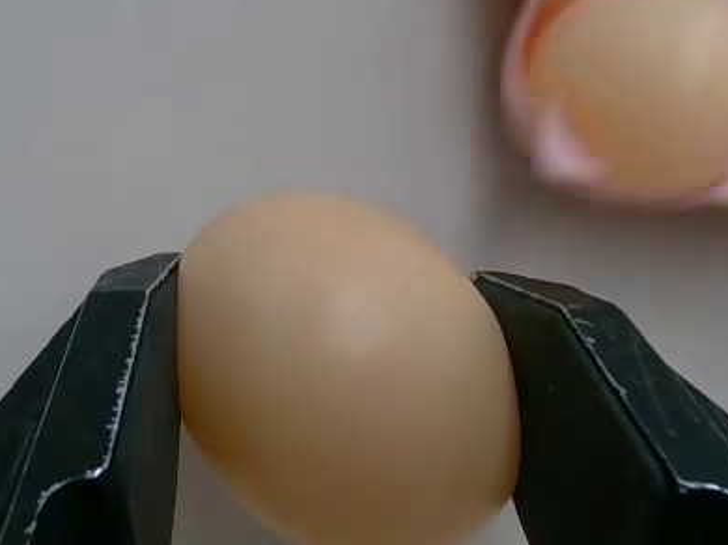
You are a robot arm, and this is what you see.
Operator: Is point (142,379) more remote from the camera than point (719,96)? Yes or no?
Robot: no
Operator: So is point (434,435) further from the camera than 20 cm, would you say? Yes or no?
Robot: no
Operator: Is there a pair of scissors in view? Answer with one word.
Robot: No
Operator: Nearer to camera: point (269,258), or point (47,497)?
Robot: point (47,497)
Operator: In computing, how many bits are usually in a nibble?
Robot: Four bits
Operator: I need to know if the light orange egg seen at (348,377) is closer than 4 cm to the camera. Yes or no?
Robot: no
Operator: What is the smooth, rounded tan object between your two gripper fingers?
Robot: It is an egg.
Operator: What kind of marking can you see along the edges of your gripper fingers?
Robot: Pale scuffs and worn edges
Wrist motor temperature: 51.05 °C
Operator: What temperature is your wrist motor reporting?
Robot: 51.05 °C
